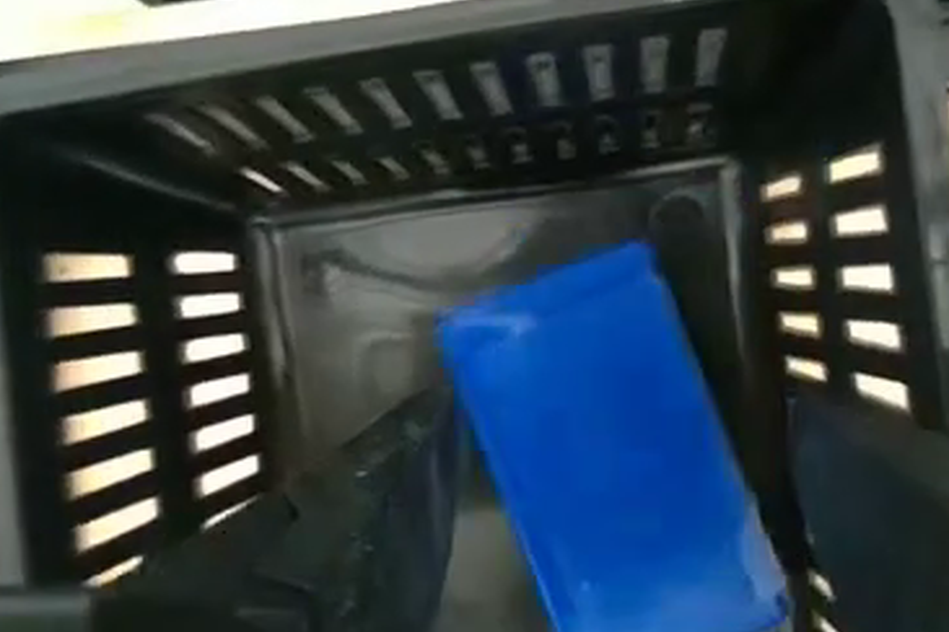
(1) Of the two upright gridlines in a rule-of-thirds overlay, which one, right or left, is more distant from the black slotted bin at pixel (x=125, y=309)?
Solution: right
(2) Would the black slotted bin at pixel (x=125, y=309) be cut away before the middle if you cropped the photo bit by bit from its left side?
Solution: yes
